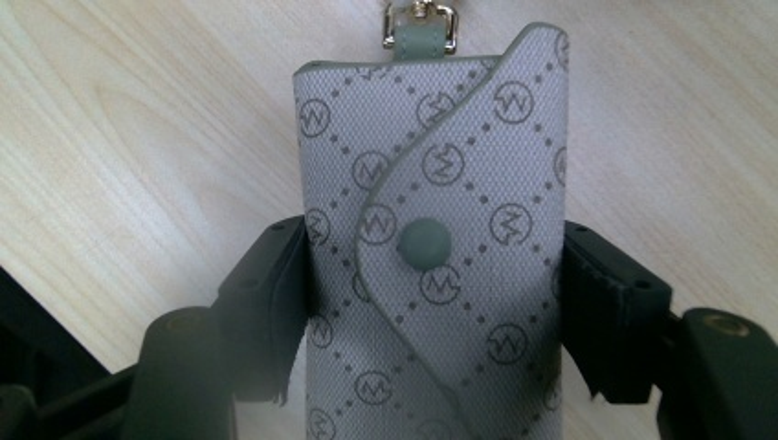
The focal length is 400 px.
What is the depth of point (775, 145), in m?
0.11
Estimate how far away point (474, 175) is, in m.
0.07
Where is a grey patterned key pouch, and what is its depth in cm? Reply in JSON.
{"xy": [432, 248], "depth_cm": 7.5}
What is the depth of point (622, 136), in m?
0.11
